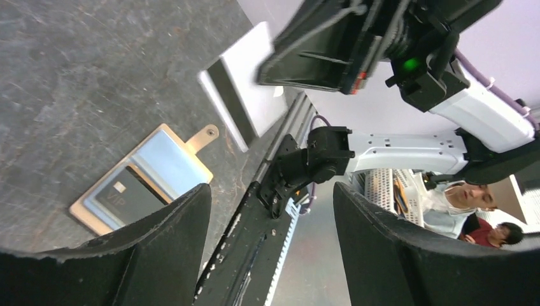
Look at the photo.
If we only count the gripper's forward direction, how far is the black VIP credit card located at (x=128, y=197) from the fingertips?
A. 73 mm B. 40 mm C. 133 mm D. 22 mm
A
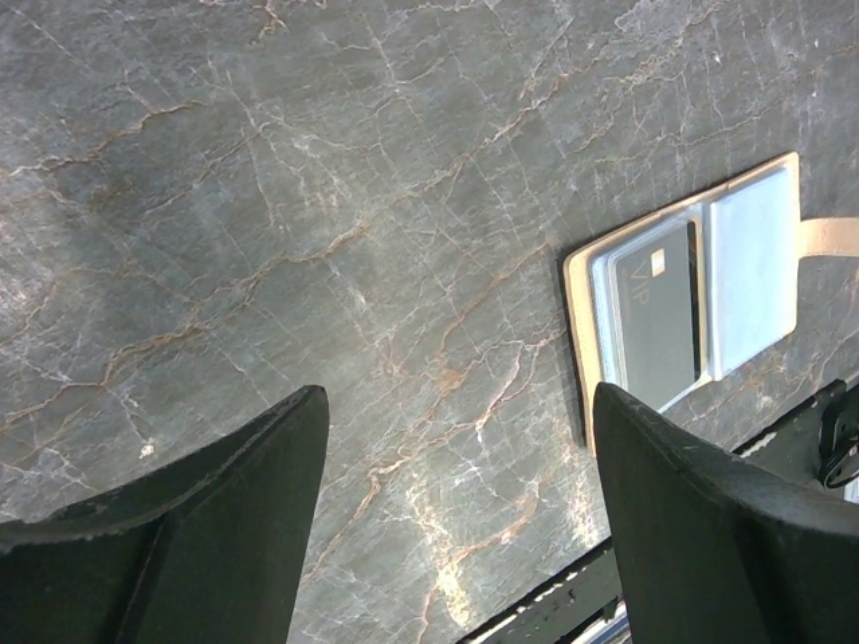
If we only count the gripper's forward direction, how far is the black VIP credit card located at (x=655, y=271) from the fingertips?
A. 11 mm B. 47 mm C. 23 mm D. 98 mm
D
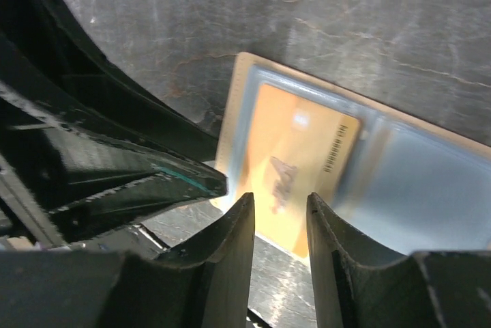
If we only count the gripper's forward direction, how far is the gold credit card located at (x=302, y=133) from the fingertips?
26 mm.
